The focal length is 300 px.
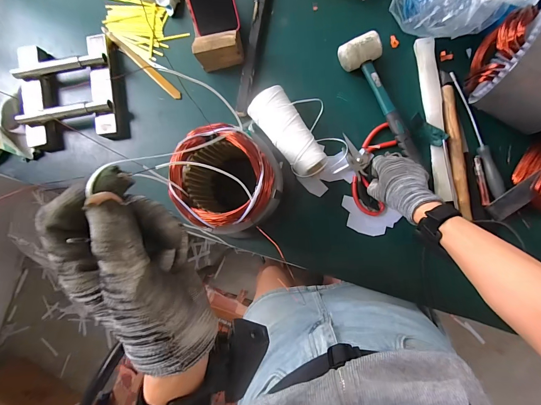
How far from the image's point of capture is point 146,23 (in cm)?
60.7

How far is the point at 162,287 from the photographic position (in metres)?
0.173

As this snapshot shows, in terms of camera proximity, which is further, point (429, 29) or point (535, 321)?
point (429, 29)

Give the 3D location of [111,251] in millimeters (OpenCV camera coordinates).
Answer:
(-81, 25, 161)

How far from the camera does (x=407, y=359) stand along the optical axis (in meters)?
0.298

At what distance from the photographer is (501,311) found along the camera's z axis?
1.005ft

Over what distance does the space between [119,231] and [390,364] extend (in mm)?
279

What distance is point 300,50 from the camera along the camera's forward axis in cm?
57.5

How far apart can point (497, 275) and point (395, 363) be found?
14.7 cm

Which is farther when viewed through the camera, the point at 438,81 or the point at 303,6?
the point at 303,6

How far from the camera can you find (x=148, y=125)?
620mm

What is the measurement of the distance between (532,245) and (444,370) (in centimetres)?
32.1

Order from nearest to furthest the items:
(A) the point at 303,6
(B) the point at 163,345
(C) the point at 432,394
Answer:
(B) the point at 163,345 → (C) the point at 432,394 → (A) the point at 303,6

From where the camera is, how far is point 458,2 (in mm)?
424

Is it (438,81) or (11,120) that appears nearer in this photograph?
(438,81)

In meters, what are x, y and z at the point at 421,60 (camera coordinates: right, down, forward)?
(0.277, -0.259, 0.524)

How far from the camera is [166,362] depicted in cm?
18.3

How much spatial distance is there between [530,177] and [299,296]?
17.92 inches

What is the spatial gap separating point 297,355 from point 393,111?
426mm

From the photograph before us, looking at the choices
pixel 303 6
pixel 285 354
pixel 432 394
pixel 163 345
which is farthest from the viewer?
pixel 303 6

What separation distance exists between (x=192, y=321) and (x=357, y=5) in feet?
2.037

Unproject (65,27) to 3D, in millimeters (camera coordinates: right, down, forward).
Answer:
(-426, -366, 648)

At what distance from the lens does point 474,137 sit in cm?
50.5
